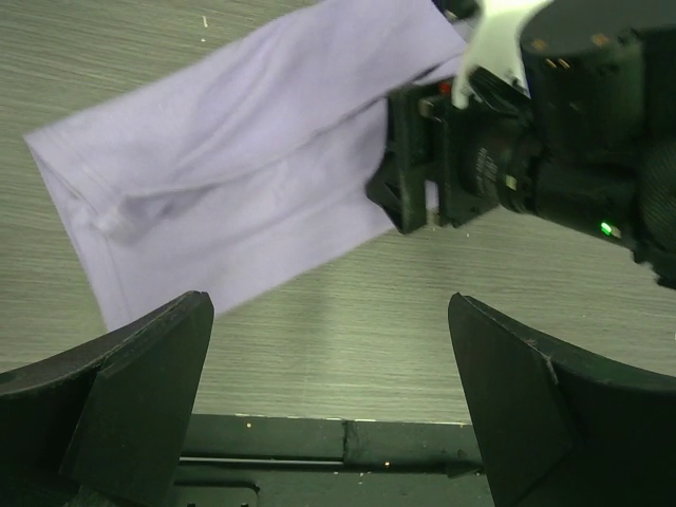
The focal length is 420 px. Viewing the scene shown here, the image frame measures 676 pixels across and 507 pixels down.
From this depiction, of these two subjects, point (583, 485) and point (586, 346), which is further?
point (586, 346)

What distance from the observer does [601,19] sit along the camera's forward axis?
0.14m

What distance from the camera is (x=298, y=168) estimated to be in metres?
0.36

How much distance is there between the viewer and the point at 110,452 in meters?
0.08

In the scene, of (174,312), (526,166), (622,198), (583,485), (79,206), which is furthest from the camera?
(79,206)

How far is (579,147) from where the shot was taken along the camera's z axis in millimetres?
179

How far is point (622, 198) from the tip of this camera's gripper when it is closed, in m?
0.14

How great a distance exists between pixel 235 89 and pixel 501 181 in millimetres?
243

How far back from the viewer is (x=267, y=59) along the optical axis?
1.201 ft

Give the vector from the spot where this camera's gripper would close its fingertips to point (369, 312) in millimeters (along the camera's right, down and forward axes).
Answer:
(30, 31, 214)

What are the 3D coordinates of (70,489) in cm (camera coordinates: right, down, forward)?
(-4.8, 4.2, 7.3)

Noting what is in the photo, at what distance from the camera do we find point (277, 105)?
14.25 inches

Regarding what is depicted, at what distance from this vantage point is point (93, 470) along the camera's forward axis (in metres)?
0.08

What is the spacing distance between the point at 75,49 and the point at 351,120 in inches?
9.31

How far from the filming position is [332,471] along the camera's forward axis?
1.128 feet

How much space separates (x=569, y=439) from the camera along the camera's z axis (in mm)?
75

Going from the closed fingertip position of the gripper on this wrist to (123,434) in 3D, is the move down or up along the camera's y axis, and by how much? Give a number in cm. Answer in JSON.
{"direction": "down", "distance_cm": 2.0}

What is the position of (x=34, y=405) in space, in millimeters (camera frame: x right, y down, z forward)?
(-46, 23, 62)

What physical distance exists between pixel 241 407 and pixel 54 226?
0.20 m

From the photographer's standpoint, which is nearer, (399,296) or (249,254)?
(249,254)

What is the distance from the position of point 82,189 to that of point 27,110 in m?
0.08

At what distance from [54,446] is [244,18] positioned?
0.39m

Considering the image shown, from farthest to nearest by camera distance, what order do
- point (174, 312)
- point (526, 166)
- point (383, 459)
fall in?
1. point (383, 459)
2. point (526, 166)
3. point (174, 312)

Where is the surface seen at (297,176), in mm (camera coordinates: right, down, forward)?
(-36, -68, 360)

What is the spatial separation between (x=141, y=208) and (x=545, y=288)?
0.37 meters

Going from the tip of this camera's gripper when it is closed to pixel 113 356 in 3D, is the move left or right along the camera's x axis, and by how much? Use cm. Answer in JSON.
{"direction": "left", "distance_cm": 4.5}

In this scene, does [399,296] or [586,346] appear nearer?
[399,296]
